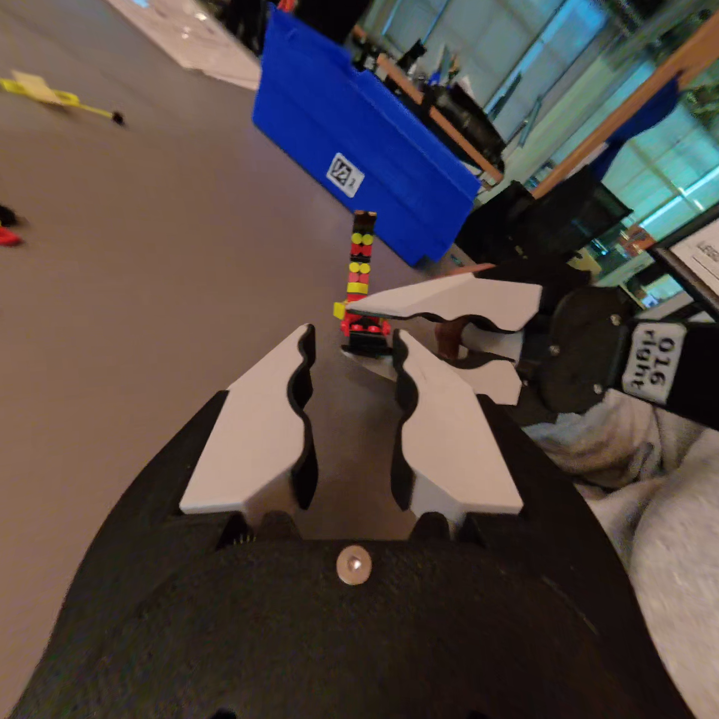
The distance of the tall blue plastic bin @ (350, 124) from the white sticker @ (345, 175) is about 4.9 centimetres.
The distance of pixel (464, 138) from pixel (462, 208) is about 129.6 centimetres.
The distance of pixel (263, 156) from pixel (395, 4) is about 681.5 centimetres.
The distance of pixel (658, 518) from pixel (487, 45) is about 698.9 centimetres.
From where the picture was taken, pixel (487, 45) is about 471.4 centimetres away.
